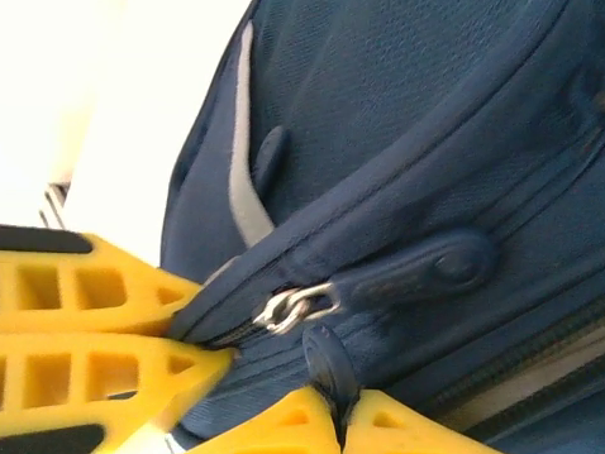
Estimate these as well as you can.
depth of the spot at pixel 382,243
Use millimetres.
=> 95 mm
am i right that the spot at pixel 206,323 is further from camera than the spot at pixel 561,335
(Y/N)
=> Y
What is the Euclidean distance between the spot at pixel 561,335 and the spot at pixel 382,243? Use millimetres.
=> 37 mm
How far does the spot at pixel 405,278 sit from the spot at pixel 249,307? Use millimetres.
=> 35 mm
